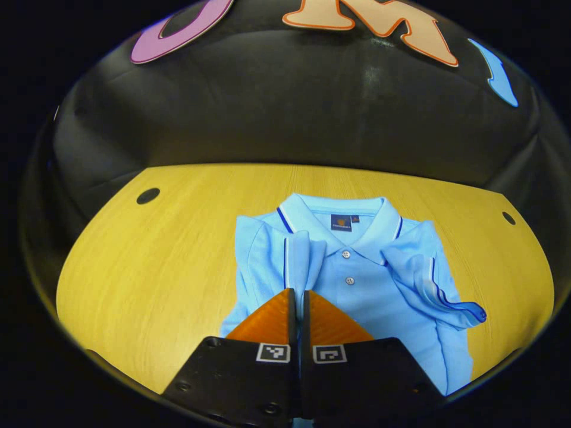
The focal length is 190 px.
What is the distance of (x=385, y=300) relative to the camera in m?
0.14

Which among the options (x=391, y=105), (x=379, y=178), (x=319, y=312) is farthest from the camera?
(x=379, y=178)

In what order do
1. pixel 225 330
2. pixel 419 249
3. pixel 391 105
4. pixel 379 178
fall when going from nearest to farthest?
pixel 225 330
pixel 419 249
pixel 391 105
pixel 379 178

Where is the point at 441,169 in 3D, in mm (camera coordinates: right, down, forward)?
(332, -113, 295)

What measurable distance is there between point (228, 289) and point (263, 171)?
0.795 ft

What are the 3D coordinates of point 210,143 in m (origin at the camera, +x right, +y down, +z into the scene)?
(-0.150, -0.157, 0.332)

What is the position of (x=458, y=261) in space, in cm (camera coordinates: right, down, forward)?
(22.6, 7.1, 16.4)

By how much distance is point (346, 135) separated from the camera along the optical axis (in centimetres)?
29.0

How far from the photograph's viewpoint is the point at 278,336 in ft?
0.26

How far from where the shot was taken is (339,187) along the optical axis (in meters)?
0.29

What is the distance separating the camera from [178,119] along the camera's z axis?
28.5cm

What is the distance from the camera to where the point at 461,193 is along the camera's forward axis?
27.7cm

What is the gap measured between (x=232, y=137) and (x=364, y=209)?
271 millimetres

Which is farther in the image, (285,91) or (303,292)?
(285,91)

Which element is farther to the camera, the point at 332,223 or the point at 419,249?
the point at 332,223

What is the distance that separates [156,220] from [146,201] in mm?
80

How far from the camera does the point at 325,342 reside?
0.07 metres

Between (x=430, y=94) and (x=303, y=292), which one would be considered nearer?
(x=303, y=292)

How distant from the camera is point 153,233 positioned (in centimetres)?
22.5

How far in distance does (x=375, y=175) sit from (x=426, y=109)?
0.18m

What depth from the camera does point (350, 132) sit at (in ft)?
0.93

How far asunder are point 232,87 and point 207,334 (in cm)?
37.5

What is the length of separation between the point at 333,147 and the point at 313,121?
0.07 meters
